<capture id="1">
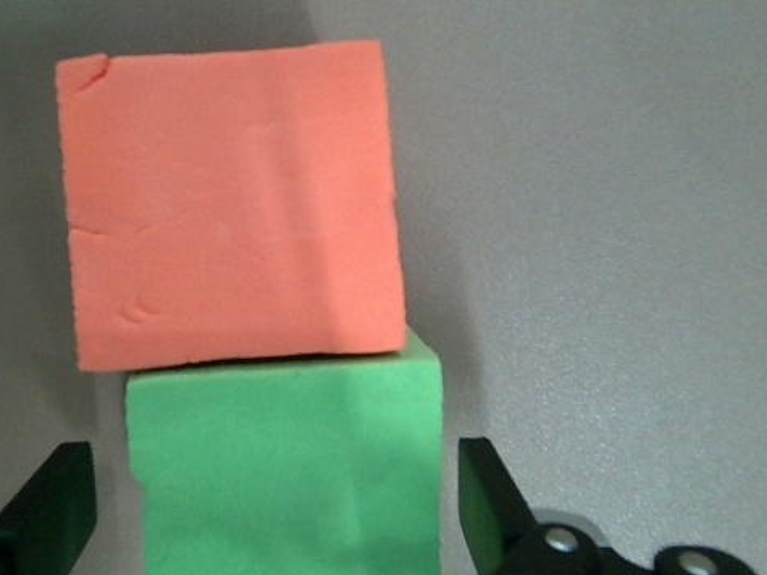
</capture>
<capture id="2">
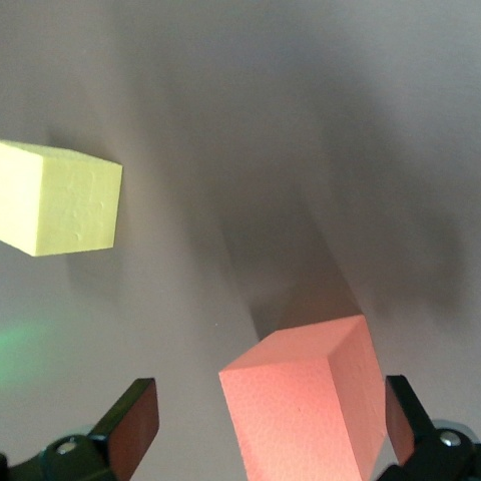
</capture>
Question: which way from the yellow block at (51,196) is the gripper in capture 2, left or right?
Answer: Right.

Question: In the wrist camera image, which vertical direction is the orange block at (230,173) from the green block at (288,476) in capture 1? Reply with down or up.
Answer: Up.

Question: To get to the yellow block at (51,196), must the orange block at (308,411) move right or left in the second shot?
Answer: Left.

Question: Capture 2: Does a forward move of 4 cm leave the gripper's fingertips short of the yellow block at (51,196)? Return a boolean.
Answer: True

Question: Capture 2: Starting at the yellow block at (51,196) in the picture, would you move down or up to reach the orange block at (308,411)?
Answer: Down.

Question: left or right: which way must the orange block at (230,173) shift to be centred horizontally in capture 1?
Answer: Right.

